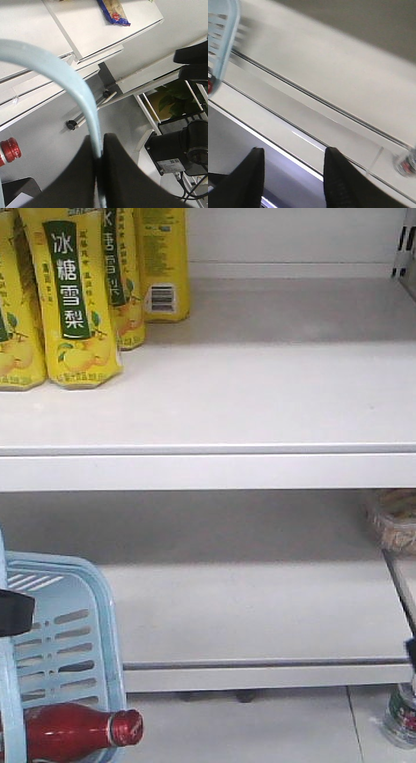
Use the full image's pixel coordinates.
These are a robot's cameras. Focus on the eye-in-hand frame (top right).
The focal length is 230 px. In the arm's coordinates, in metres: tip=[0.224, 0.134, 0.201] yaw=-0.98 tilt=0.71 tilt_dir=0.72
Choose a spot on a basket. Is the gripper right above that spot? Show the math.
Basket: at (214, 28)
Spot straight below the gripper: (314, 184)
Offset right in the image: about -0.162 m
Offset up in the image: about 0.250 m
Image right, in the arm's axes = (cos(yaw), sin(yaw)) = (cos(-0.98), sin(-0.98)) = (0.557, -0.830)
Image up, in the arm's axes = (-sin(yaw), cos(yaw)) = (0.830, 0.557)
Move = offset right * image right + offset up * image up = -0.162 * (0.557, -0.830) + 0.250 * (0.830, 0.557) = (0.117, 0.274) m
Target = tip + move = (0.224, 0.134) + (0.117, 0.274) = (0.341, 0.408) m
Length of the move = sqrt(0.117^2 + 0.274^2) = 0.298 m
Lined up (within 0.02 m)? 0.298 >= 0.02, so no
